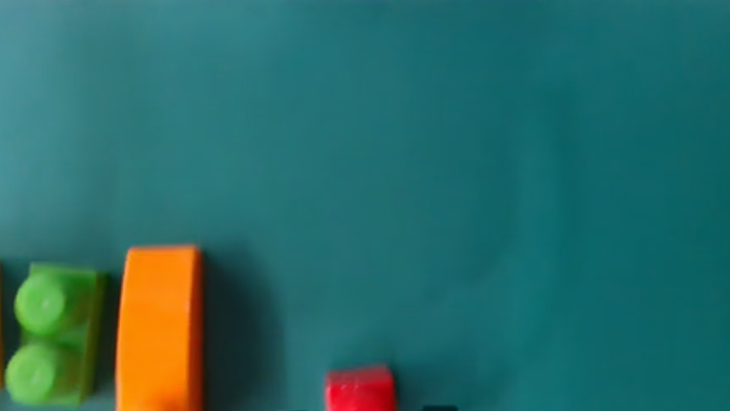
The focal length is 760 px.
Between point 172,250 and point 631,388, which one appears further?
point 631,388

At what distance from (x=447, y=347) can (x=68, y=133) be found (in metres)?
0.219

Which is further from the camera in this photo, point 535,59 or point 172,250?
point 535,59

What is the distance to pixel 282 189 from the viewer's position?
1.273 feet

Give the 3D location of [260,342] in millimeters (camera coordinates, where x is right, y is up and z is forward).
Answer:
(-53, -69, 383)

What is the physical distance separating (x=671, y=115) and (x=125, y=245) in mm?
289

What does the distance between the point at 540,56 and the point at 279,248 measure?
16.8cm

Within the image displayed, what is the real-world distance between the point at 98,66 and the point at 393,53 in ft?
0.489

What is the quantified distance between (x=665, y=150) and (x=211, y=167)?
0.235m

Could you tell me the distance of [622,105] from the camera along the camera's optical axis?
399 mm

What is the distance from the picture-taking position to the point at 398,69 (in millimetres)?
395

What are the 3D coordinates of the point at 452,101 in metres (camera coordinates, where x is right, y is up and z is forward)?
(0.045, 0.054, 0.395)

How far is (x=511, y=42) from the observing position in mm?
398

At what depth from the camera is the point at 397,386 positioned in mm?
385

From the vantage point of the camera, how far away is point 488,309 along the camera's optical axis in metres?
0.390

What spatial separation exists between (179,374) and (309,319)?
72 millimetres

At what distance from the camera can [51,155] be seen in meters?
0.383

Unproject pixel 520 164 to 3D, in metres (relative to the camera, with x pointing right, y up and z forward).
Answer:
(0.081, 0.021, 0.395)

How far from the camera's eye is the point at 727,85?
402 mm

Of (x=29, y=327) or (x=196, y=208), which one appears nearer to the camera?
(x=29, y=327)

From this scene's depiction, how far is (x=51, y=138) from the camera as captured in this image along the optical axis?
15.11 inches
